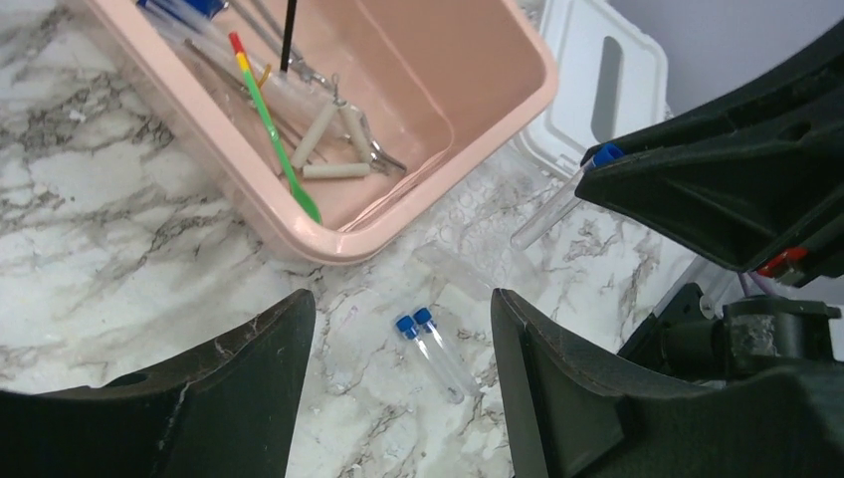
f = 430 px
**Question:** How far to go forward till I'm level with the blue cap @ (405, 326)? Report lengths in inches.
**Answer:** Roughly 3.4 in

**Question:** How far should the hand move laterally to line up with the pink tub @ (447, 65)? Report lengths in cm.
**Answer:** Right 2.5 cm

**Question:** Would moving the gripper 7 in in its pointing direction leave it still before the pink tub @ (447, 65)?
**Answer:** Yep

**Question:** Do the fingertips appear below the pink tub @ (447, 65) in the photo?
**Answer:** Yep

